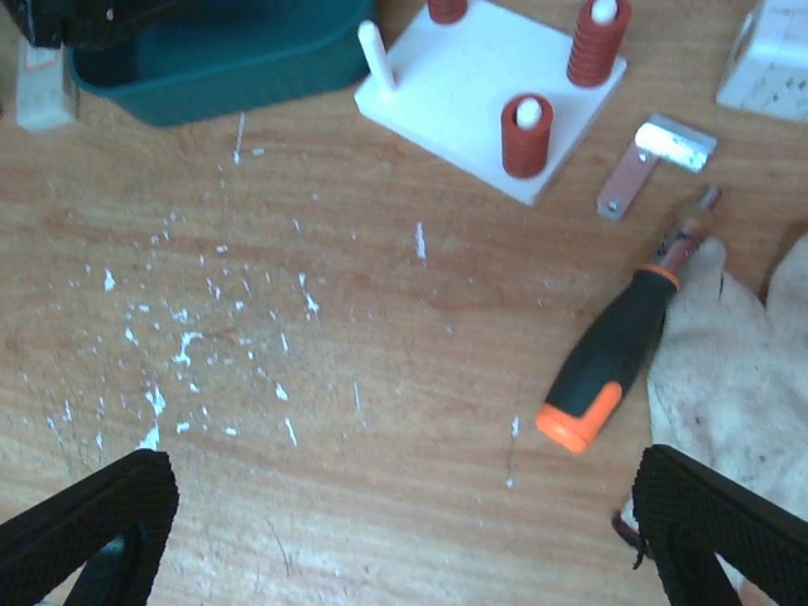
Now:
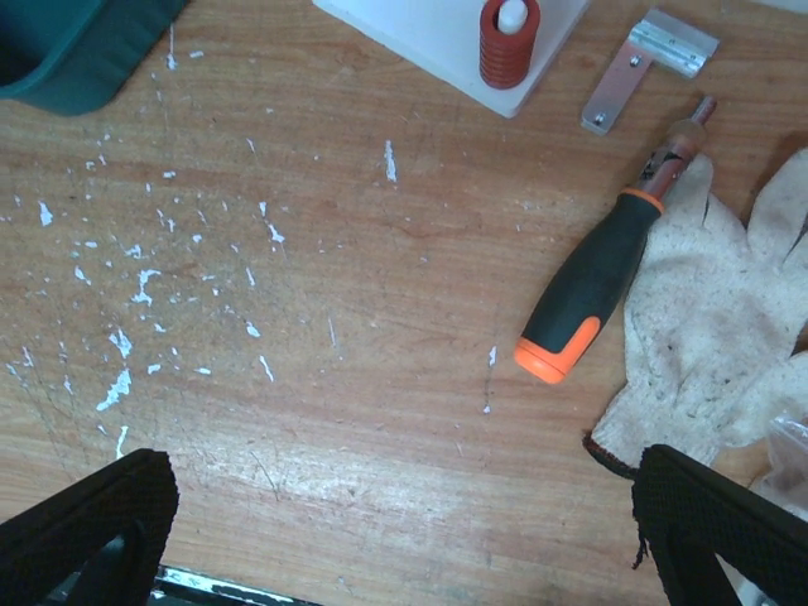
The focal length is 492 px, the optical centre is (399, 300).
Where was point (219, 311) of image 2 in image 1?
[251, 373]
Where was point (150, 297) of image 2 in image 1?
[190, 358]
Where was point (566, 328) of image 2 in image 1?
[587, 393]
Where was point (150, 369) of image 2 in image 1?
[180, 427]
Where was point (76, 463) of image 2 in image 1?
hidden
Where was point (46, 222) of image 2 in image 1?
[108, 288]
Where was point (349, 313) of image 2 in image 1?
[374, 379]
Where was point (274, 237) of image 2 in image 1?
[310, 306]
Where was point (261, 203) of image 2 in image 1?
[301, 276]
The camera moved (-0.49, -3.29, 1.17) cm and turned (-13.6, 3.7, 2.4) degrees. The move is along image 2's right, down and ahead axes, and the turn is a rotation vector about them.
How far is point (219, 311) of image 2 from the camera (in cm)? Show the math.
Same point in image 1: (251, 373)
Lens distortion: small
Corrected for the turn = (251, 373) rotated by (13.6, -3.7, -2.4) degrees = (218, 263)
Shift in y = 263 - 311 = -48 px
Pixels from centre = 263 - 300 = -37 px
Depth = (focal length * move down - pixels from centre * move ahead) / shift = (492 * (-3.29) - (-37) * 1.17) / (-48) = (-1618.68 - (-43.29)) / (-48) = -1575.39 / (-48) = 32.8 cm
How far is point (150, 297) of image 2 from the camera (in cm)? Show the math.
Same point in image 1: (190, 358)
Lens distortion: small
Corrected for the turn = (190, 358) rotated by (13.6, -3.7, -2.4) degrees = (152, 250)
Shift in y = 250 - 297 = -47 px
Pixels from centre = 250 - 300 = -50 px
Depth = (focal length * move down - pixels from centre * move ahead) / shift = (492 * (-3.29) - (-50) * 1.17) / (-47) = (-1618.68 - (-58.5)) / (-47) = -1560.18 / (-47) = 33.2 cm
